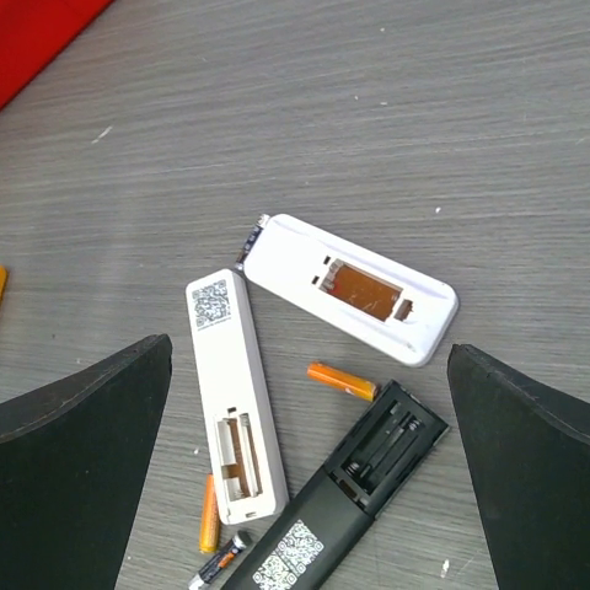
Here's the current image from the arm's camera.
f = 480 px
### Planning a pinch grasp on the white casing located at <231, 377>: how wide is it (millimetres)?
The white casing located at <231, 377>: about 39 millimetres.

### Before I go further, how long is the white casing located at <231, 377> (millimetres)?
That's around 146 millimetres.

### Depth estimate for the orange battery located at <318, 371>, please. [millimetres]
Roughly 276 millimetres from the viewpoint.

